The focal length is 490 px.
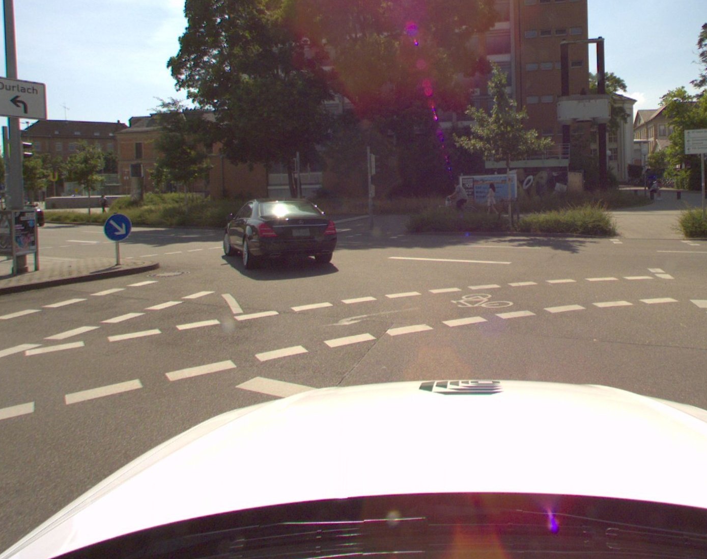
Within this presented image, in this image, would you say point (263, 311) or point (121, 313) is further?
point (121, 313)

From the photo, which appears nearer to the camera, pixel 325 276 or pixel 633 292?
pixel 633 292

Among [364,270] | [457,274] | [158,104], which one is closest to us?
[457,274]

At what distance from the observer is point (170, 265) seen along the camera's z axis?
12.5m

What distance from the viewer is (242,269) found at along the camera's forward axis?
10.9 metres

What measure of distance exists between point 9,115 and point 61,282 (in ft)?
11.5

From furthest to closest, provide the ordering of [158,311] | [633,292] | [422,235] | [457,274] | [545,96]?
[545,96]
[422,235]
[457,274]
[158,311]
[633,292]

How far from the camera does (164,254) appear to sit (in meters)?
15.2

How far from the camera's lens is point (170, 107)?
2788 cm

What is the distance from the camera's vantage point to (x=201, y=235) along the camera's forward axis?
22.4m

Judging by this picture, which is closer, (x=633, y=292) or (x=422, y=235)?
(x=633, y=292)

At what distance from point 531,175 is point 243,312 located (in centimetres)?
2292

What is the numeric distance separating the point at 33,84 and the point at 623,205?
24.0 meters

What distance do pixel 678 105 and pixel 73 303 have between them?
2094 inches

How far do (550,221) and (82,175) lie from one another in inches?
1240

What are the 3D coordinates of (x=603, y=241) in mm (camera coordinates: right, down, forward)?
(7475, -1014, 13671)

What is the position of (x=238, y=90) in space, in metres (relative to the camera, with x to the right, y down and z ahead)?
(-6.45, -10.75, 28.94)

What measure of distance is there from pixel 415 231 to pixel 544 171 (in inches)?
448

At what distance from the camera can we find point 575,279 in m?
8.07

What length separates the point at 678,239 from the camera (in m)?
13.1

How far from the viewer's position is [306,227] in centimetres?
1045

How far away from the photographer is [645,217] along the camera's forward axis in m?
18.5

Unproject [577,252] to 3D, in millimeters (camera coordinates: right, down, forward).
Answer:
(5579, -583, 11544)
